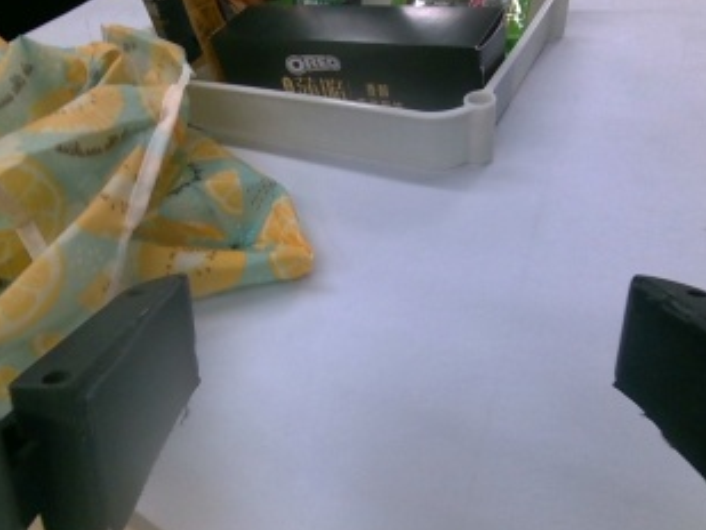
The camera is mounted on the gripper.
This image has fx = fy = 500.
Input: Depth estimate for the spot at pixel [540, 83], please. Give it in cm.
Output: 32.1
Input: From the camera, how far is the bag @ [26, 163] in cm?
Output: 19.3
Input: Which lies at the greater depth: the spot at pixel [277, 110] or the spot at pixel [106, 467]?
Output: spot at pixel [277, 110]
